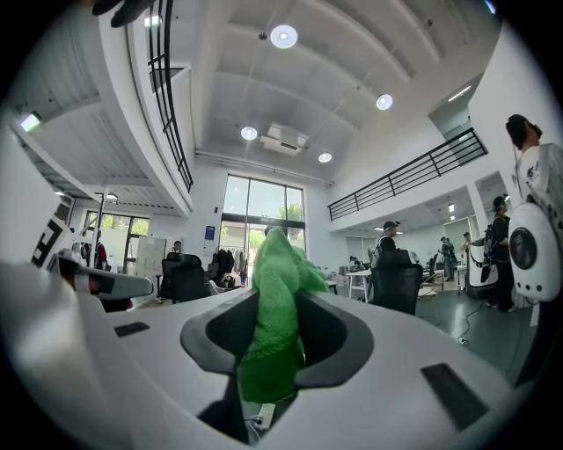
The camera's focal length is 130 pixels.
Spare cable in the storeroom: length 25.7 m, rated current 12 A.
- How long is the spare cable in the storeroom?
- 25.7 m
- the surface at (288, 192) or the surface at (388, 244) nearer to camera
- It's the surface at (388, 244).
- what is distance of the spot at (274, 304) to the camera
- Roughly 0.08 meters.
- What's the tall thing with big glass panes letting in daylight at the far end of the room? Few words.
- A large window
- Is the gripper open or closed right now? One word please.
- Closed
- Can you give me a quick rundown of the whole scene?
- It's a wrist or gripper view of a bright, high-ceilinged workspace with white walls and railed upper levels. Dark jaws in front have a soft green item between them, over a pale surface. Behind are office chairs, desks, a few people and a white robot-like machine on the right.
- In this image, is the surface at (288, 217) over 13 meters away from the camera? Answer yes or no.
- no
